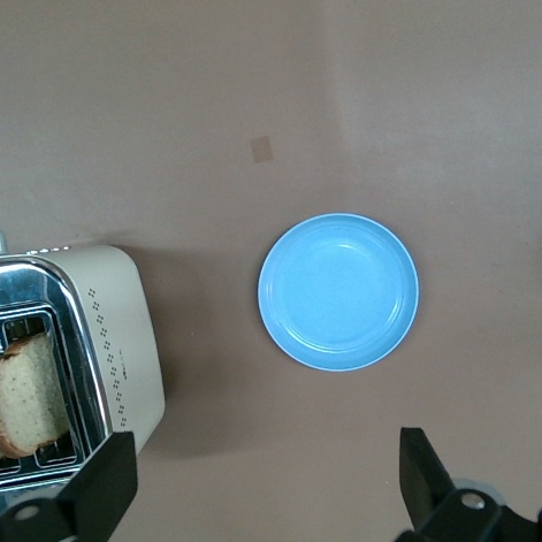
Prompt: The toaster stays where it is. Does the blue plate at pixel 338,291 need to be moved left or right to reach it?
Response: left

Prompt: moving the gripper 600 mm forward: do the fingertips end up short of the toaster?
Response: No

